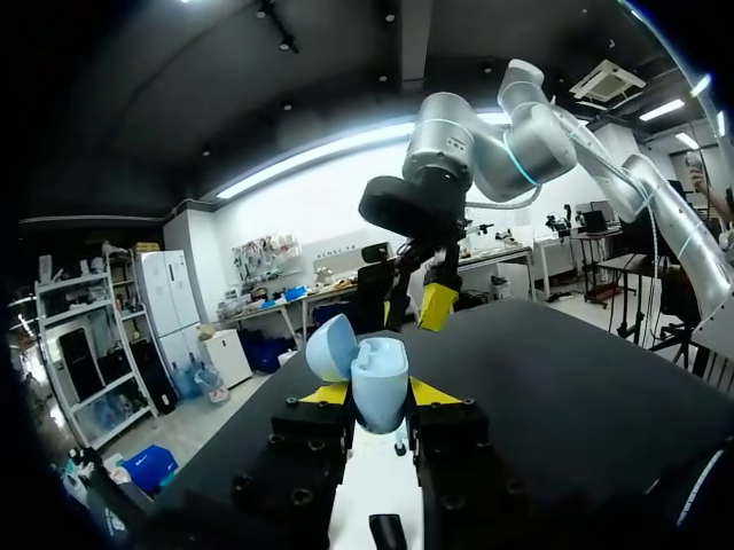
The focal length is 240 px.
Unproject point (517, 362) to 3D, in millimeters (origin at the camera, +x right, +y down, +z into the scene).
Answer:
(211, 117, 328)

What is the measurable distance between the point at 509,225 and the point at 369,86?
2.55 meters

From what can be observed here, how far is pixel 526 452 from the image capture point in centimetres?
16.3

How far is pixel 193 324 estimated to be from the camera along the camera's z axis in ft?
8.41

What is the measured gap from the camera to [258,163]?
2.62m

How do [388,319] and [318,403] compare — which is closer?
[318,403]

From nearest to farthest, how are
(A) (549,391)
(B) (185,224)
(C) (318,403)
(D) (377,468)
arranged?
(C) (318,403)
(D) (377,468)
(A) (549,391)
(B) (185,224)

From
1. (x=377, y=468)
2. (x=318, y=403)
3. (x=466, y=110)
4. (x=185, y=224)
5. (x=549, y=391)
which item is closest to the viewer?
(x=318, y=403)

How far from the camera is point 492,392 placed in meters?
0.28

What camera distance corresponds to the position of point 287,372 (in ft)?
1.70

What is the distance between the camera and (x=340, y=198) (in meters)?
3.05

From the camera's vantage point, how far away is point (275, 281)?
10.652 ft

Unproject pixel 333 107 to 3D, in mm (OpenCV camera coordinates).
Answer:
(-651, -2328, 2418)

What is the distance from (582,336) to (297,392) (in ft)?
1.75

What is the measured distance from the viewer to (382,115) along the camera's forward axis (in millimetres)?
2410

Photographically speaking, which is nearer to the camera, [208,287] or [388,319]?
[388,319]

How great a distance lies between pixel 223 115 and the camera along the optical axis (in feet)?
6.39

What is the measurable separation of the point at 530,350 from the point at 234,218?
4.11m

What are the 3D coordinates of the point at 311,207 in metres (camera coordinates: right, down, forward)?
(-0.997, -1.108, 3.101)

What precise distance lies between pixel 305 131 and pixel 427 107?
3.00m

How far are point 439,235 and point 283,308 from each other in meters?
2.77

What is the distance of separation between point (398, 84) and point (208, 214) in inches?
137.07

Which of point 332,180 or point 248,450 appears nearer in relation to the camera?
point 248,450
